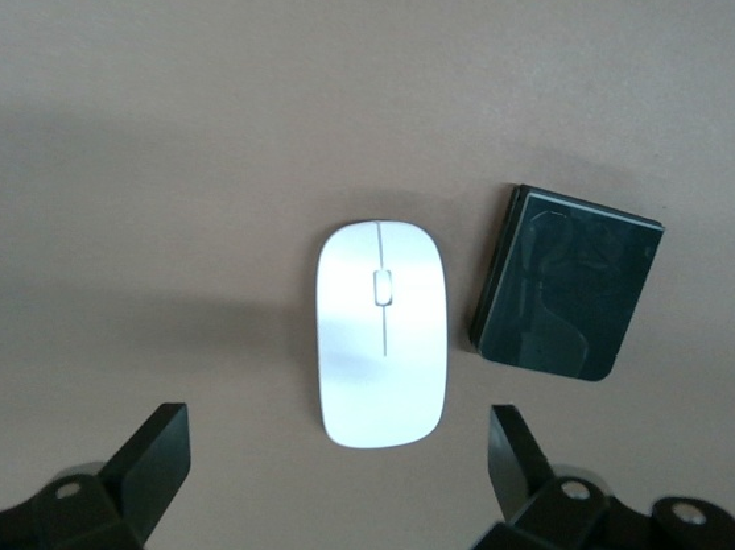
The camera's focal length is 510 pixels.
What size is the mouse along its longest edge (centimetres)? 10.2 cm
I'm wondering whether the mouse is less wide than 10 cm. Yes
